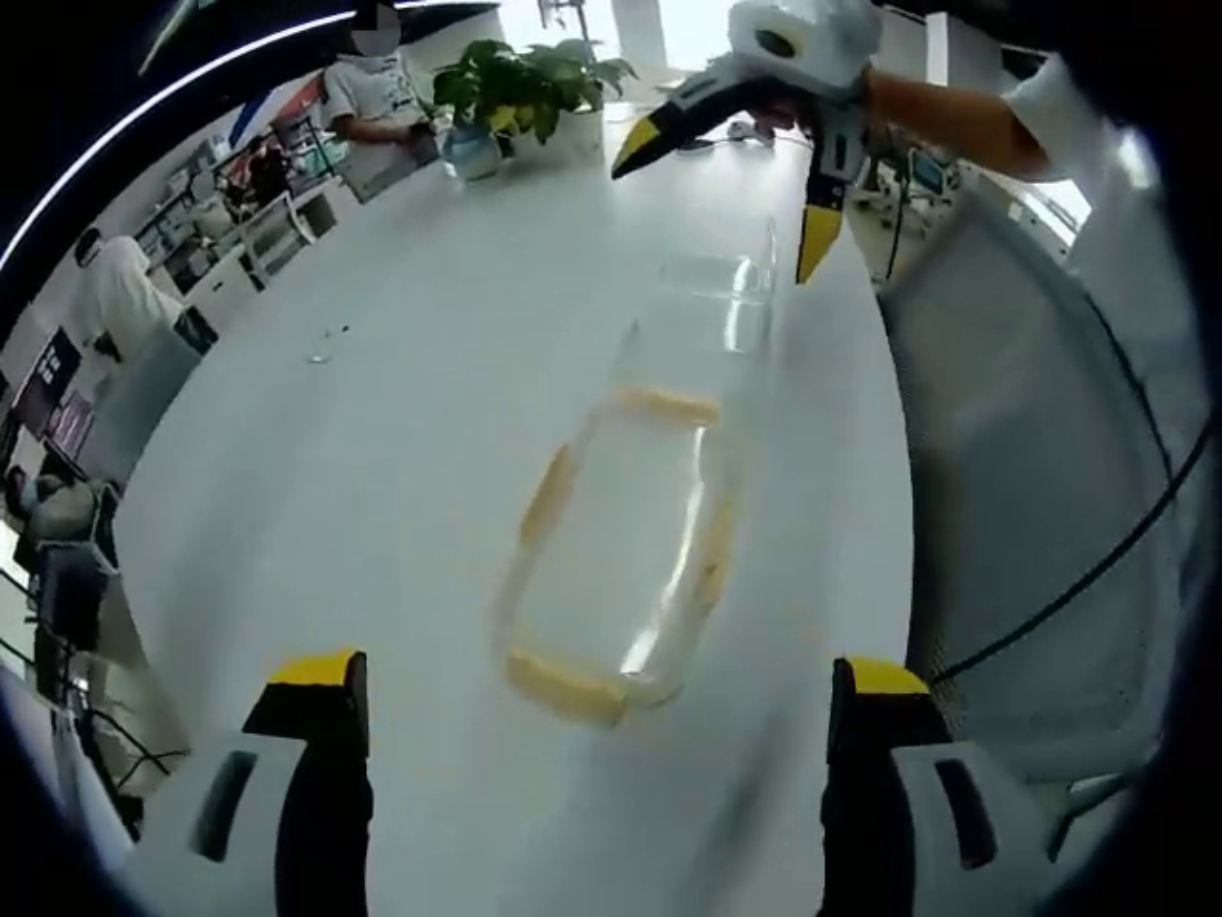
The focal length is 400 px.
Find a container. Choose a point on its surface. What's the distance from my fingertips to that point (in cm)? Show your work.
Where the fingertips would meet: at (596, 629), depth ≈ 12.4 cm
Container: at (613, 587), depth ≈ 21.2 cm
Forward = object depth − fingertip depth = 21.2 − 12.4 = 8.8 cm
Right of the fingertips ≈ 0.8 cm
Down from the fingertips ≈ 1.1 cm
Straight-line distance = √(forward² + right² + down²) = √(8.8² + 0.8² + 1.1²) = 8.9 cm
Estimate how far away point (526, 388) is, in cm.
29.7
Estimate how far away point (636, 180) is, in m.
0.535
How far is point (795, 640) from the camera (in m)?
0.182
